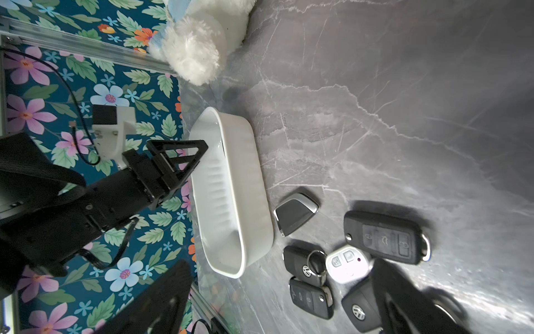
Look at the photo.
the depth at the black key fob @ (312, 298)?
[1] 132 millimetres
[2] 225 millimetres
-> [2]
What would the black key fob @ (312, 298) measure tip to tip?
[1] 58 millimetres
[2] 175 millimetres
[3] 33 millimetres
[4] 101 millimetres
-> [1]
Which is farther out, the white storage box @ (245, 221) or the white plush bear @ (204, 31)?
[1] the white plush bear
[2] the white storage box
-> [2]
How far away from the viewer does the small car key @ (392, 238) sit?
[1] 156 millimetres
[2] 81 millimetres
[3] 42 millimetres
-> [1]
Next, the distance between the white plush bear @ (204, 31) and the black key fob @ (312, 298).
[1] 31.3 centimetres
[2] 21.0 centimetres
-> [1]
